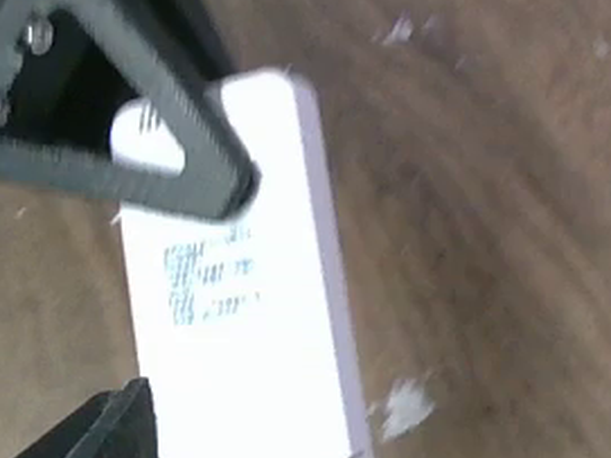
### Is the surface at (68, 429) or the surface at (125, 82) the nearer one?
surface at (68, 429)

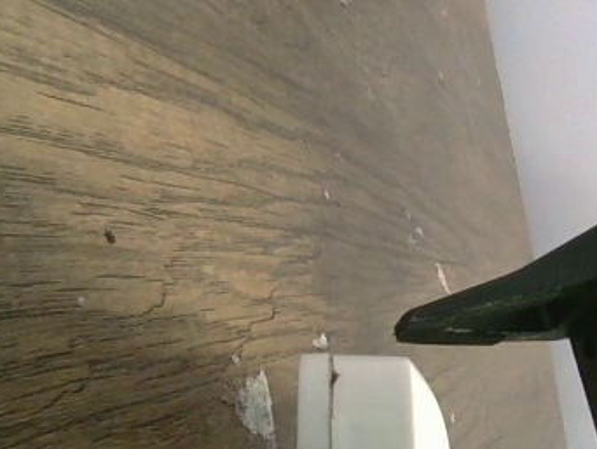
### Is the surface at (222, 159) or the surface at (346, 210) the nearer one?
surface at (222, 159)

